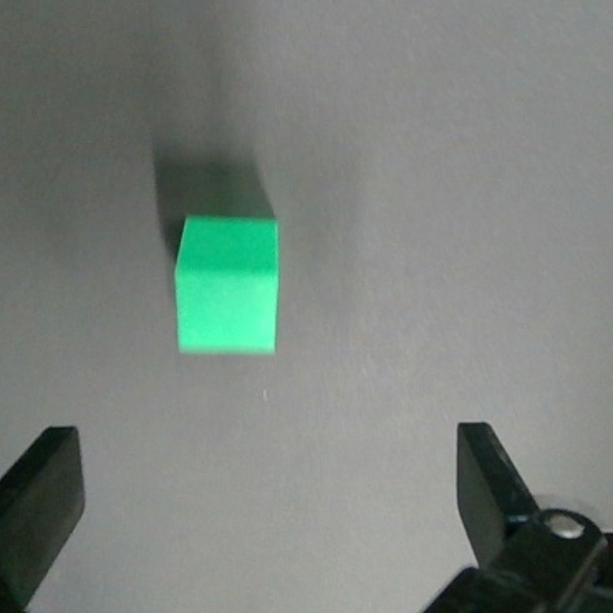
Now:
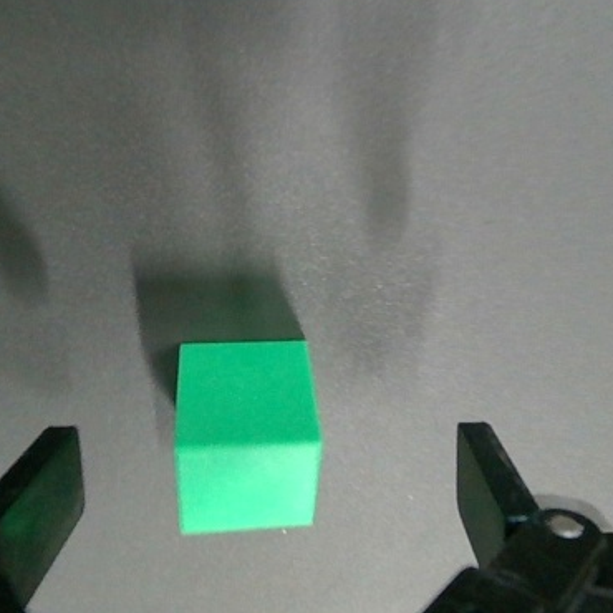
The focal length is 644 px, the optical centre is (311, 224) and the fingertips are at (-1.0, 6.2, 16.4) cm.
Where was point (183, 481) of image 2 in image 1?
[181, 302]
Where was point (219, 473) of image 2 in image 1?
[207, 295]
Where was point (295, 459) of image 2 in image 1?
[261, 288]
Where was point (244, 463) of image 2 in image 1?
[225, 288]
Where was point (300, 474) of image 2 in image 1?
[265, 301]
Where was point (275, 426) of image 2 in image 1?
[249, 264]
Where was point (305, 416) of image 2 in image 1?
[270, 260]
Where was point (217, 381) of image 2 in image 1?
[211, 244]
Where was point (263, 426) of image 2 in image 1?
[240, 263]
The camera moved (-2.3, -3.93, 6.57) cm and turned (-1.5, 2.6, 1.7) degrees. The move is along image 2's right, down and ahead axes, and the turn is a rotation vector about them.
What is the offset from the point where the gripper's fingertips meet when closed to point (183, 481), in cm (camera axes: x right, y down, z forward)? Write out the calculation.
Same point in image 1: (181, 302)
Lens distortion: small
With the camera's turn undone = (181, 302) rotated by (1.5, -2.6, -1.7) degrees = (153, 290)
Parallax in y = 290 - 481 = -191 px
Pixels from centre = 290 - 224 = 66 px
Depth = (focal length * move down - pixels from centre * move ahead) / parallax = (644 * (-3.93) - 66 * 6.57) / (-191) = (-2530.92 - 433.62) / (-191) = -2964.54 / (-191) = 15.5 cm
Right of the camera = (x - centre x) * depth / focal length = (183 - 311) * 15.5 / 644 = -3.1 cm
Down from the camera = (y - centre y) * depth / focal length = (481 - 224) * 15.5 / 644 = 6.2 cm
Offset = (right, down, depth) - fingertips = (-3.1, 6.2, 15.5) - (-1.0, 6.2, 16.4) = (-2.1, 0.0, -0.9) cm
Would closing now pinch that exact spot? maybe
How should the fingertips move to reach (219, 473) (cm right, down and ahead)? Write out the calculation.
Same point in image 1: (207, 295)
Lens distortion: small
With the camera's turn undone = (207, 295) rotated by (1.5, -2.6, -1.7) degrees = (179, 282)
Parallax in y = 282 - 473 = -191 px
Pixels from centre = 282 - 224 = 58 px
Depth = (focal length * move down - pixels from centre * move ahead) / parallax = (644 * (-3.93) - 58 * 6.57) / (-191) = (-2530.92 - 381.06) / (-191) = -2911.98 / (-191) = 15.2 cm
Right of the camera = (x - centre x) * depth / focal length = (219 - 311) * 15.2 / 644 = -2.2 cm
Down from the camera = (y - centre y) * depth / focal length = (473 - 224) * 15.2 / 644 = 5.9 cm
Offset = (right, down, depth) - fingertips = (-2.2, 5.9, 15.2) - (-1.0, 6.2, 16.4) = (-1.2, -0.3, -1.2) cm
Would closing now pinch that exact spot? yes
